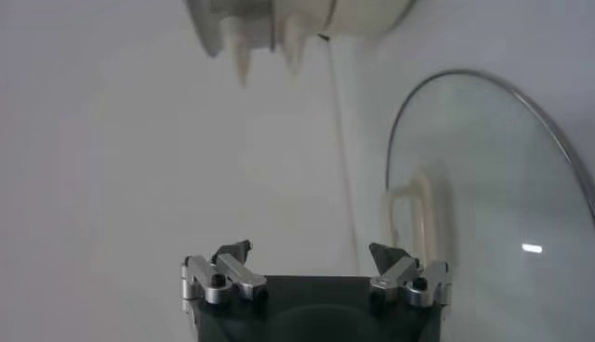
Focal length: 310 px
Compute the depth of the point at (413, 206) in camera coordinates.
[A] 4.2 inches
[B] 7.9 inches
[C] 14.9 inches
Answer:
C
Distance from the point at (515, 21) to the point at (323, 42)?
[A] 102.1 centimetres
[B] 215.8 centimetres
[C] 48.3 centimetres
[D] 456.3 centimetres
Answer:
C
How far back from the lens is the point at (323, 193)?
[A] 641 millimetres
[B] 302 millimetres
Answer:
A
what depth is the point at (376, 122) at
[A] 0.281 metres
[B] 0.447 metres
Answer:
B
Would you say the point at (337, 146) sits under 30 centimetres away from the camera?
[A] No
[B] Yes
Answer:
A
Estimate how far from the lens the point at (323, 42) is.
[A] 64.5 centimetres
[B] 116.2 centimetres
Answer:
A
